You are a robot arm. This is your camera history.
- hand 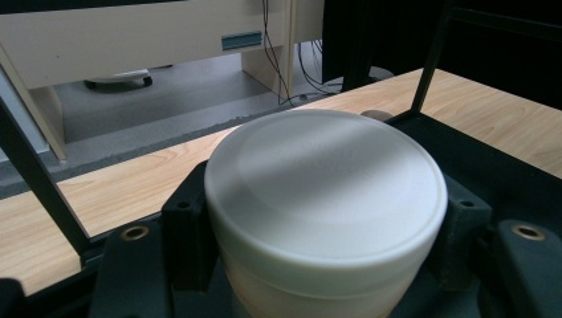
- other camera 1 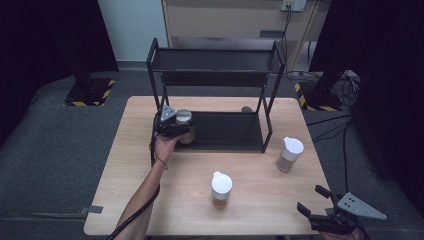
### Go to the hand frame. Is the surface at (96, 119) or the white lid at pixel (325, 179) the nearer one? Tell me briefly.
The closer one is the white lid at pixel (325, 179).

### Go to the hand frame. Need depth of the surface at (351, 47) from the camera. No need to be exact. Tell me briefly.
I'd say 133 centimeters.

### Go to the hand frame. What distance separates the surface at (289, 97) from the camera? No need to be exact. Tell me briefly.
179 centimeters, roughly.

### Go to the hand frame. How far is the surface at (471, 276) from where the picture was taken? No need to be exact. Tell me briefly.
8 centimeters, roughly.

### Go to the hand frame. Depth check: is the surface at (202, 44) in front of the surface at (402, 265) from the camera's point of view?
No.

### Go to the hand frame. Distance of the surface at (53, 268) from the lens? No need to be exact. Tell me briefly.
Looks like 20 centimeters.

